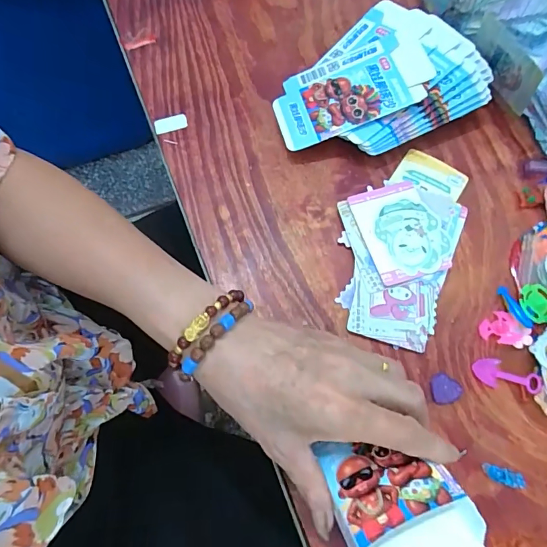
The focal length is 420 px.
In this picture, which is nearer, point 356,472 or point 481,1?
point 356,472

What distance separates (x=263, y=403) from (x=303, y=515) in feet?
0.402

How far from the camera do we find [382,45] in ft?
1.282

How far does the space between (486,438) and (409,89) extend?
299 mm

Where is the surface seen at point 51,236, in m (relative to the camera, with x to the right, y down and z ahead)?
(-0.145, -0.024, 0.274)

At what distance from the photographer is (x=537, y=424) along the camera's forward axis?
0.319 meters

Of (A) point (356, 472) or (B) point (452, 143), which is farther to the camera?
(B) point (452, 143)

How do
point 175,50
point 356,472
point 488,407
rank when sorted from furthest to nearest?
point 175,50 → point 488,407 → point 356,472

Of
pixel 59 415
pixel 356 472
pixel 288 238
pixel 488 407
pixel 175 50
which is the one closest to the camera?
pixel 356 472

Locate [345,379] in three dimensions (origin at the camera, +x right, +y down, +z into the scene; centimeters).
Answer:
(4.1, 6.0, 24.2)

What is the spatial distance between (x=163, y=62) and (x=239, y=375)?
368mm

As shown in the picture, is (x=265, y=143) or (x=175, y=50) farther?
(x=175, y=50)

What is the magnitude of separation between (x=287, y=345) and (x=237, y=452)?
275 mm

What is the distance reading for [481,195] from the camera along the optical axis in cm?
38.5

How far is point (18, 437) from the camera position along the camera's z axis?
0.245 m

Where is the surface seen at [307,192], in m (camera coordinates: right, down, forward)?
(0.032, -0.076, 0.389)

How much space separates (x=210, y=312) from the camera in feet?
0.821

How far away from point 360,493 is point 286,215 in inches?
8.97

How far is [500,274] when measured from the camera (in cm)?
35.8

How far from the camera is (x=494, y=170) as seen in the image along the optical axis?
39.7 centimetres

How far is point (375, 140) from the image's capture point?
0.376m

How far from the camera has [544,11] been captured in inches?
14.87

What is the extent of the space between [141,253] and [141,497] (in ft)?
1.017
